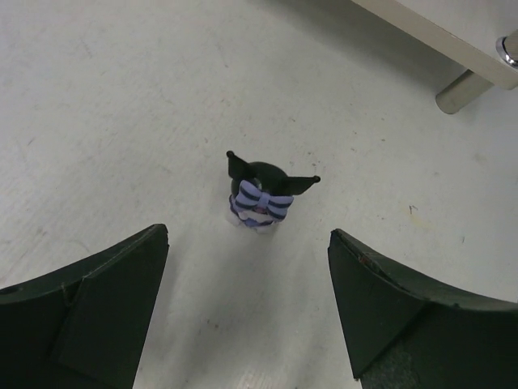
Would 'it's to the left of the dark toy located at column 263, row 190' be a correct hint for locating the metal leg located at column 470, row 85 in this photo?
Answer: no
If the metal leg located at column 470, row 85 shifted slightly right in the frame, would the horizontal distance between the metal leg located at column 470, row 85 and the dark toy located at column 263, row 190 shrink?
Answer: no
